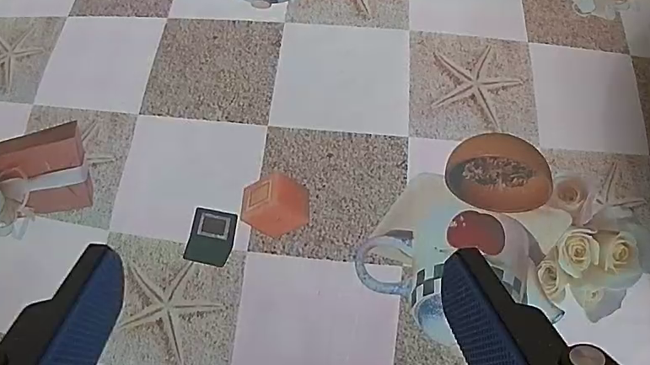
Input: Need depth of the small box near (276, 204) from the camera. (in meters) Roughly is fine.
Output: Maybe 0.23 meters.
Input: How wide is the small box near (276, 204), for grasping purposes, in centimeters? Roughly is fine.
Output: Close to 3 centimeters.
